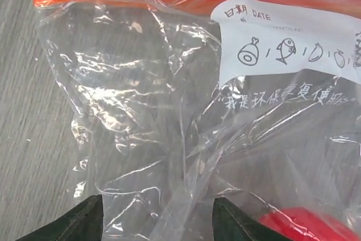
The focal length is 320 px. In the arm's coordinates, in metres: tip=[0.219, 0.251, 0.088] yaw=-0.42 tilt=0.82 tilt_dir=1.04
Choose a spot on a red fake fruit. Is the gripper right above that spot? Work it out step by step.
Red fake fruit: at (314, 231)
Going straight down, the gripper lands at: (145, 184)
Error right in the image ≈ 0.091 m
Error up in the image ≈ -0.021 m
Image right, in the arm's axes = (cos(yaw), sin(yaw)) = (cos(-0.42), sin(-0.42)) = (0.913, -0.408)
Image up, in the arm's axes = (-sin(yaw), cos(yaw)) = (0.408, 0.913)
Move = error right × image right + error up × image up = 0.091 × (0.913, -0.408) + (-0.021) × (0.408, 0.913) = (0.075, -0.056) m
New position = tip + move = (0.219, 0.251) + (0.075, -0.056) = (0.294, 0.195) m
Distance to move = √(0.075² + (-0.056)²) = 0.094 m
Lined up (within 0.02 m)? 0.094 ≥ 0.02, so no
